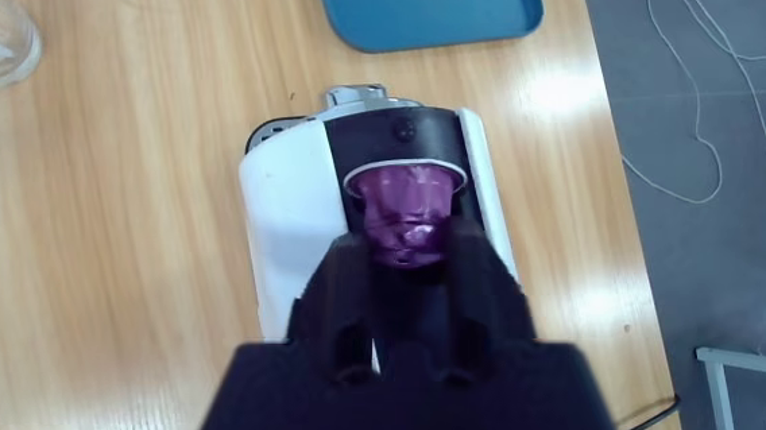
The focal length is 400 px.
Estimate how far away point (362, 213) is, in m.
0.120
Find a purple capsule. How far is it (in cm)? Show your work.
Pixel: (402, 215)
Edge pixels: (405, 165), (405, 268)
Apparent span = 268 - 165 = 103 px
Physical span ≈ 3.0 cm
Distance = focal length · physical span / apparent span = 400 · 3.0 / 103 = 11.7 cm
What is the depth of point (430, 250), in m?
0.110
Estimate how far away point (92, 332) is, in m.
0.274
